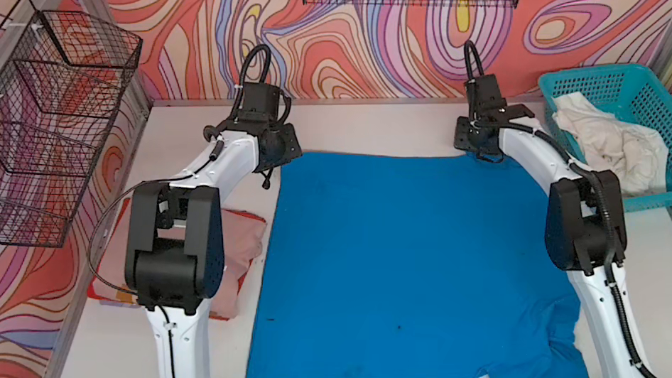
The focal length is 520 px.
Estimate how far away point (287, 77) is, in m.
1.23
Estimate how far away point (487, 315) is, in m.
0.89
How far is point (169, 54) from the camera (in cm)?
117.7
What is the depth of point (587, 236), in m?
0.70
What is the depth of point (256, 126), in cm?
78.0
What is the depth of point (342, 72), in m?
1.23
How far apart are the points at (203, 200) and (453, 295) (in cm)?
51.9
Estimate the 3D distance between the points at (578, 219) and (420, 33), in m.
0.60
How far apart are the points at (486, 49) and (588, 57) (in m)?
0.24
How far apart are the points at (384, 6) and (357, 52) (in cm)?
12.9
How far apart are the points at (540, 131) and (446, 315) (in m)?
0.35
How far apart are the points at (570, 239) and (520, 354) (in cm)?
26.2
